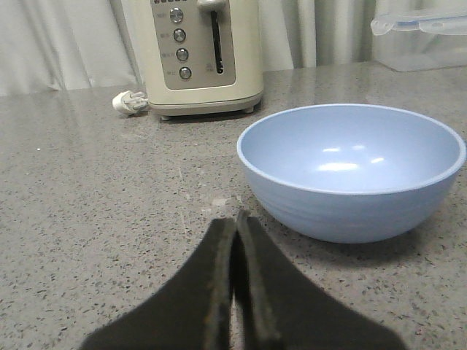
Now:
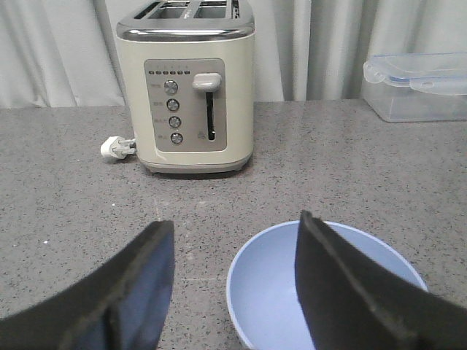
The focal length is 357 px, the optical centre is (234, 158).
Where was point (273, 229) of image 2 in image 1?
[285, 112]
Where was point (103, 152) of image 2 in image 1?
[115, 105]
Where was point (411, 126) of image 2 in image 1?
[426, 72]
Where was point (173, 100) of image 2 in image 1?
[179, 30]
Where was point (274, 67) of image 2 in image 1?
[282, 33]
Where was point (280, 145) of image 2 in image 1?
[292, 95]
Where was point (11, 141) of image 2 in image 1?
[27, 112]
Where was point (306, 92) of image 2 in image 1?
[315, 58]
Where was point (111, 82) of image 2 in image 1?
[123, 61]
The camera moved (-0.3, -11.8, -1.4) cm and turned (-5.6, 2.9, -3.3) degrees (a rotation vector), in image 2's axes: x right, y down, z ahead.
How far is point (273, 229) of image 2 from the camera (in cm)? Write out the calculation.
Match in image 1: (285, 112)
Lens distortion: small
Without the rotation = (285, 112) rotated by (5.6, -2.9, 3.3) degrees = (271, 79)
Disparity in y = 79 − 229 = -150 px
Pixels from centre = 79 − 158 = -79 px
Depth = (focal length × move down − pixels from centre × move ahead) / disparity = (357 × (-11.8) − (-79) × (-1.4)) / (-150) = (-4212.6 − 110.6) / (-150) = -4323.2 / (-150) = 28.8 cm
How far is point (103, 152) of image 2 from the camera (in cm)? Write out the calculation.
Match in image 1: (115, 105)
Lens distortion: small
Without the rotation = (115, 105) rotated by (5.6, -2.9, 3.3) degrees = (96, 60)
Disparity in y = 60 − 152 = -92 px
Pixels from centre = 60 − 158 = -98 px
Depth = (focal length × move down − pixels from centre × move ahead) / disparity = (357 × (-11.8) − (-98) × (-1.4)) / (-92) = (-4212.6 − 137.2) / (-92) = -4349.8 / (-92) = 47.3 cm
